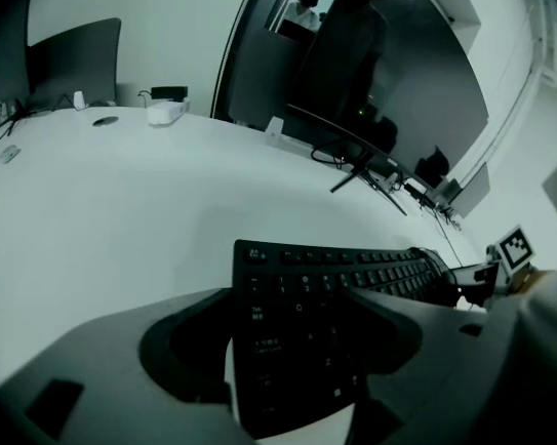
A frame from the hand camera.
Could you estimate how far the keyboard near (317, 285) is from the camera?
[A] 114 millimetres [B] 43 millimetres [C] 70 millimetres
A
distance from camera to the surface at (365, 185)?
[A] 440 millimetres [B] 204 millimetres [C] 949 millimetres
A
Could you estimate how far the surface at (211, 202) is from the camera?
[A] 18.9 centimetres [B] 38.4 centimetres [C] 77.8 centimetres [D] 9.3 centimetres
A
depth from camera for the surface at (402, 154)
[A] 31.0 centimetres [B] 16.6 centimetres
A
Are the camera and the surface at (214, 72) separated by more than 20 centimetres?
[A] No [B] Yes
B
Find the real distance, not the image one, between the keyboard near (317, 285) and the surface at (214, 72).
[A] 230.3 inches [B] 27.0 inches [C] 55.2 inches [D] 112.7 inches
B
